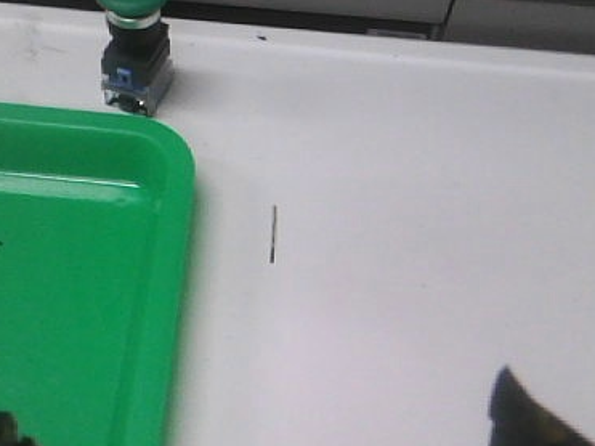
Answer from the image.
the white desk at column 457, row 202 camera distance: 44 cm
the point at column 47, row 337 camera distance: 36 cm
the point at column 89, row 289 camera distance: 38 cm
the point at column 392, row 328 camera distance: 39 cm
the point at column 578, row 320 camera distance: 40 cm
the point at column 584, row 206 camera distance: 45 cm
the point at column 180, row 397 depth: 35 cm
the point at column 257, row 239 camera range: 41 cm
